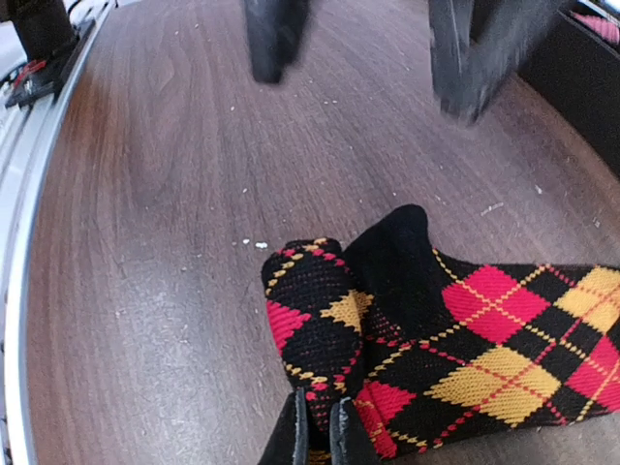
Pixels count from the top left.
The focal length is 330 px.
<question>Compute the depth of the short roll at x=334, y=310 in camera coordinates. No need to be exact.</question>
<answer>Close to 0.09 m.</answer>
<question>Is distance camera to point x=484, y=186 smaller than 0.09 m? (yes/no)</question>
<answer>No.</answer>
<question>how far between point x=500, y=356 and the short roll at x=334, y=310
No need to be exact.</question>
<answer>It's about 0.07 m.</answer>
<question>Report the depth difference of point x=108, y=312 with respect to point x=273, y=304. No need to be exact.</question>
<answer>Close to 0.02 m.</answer>
